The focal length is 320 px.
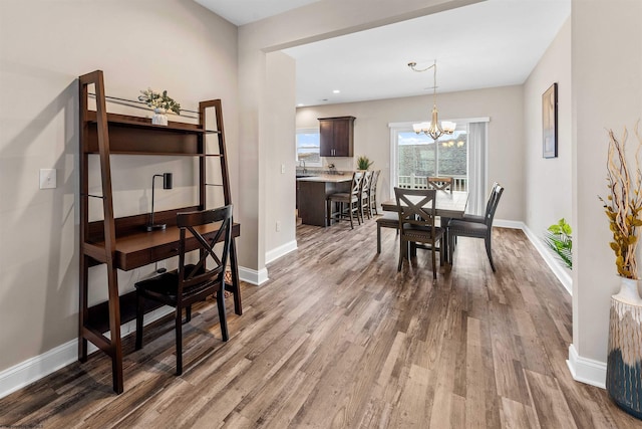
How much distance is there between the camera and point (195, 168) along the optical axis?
2.87 m

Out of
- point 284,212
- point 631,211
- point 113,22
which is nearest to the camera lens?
point 631,211

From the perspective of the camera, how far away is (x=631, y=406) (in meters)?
1.54

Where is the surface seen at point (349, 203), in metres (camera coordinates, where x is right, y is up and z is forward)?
(0.55, 0.21, 6.13)

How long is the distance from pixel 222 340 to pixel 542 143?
15.3 feet

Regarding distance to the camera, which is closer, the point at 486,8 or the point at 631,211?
the point at 631,211

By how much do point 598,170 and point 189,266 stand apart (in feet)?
8.57

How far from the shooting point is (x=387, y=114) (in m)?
7.16

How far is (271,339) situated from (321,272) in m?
1.45

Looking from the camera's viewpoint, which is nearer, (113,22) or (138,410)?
(138,410)

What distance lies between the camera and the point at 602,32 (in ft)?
5.43

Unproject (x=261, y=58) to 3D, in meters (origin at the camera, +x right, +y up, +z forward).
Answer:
(-0.59, 1.54, 3.15)

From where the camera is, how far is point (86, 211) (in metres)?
2.02

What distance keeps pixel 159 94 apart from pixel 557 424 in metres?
3.18

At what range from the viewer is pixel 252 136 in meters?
3.24

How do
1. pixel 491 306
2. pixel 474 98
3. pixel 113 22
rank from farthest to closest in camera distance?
pixel 474 98
pixel 491 306
pixel 113 22

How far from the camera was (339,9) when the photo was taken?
105 inches

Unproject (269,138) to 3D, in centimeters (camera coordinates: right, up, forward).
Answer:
(-64, 95, 395)

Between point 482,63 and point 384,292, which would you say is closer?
point 384,292

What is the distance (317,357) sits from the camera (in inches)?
82.4

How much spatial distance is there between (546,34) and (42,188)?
4.89m

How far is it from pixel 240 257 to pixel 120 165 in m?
1.54

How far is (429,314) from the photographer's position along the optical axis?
2.66 m
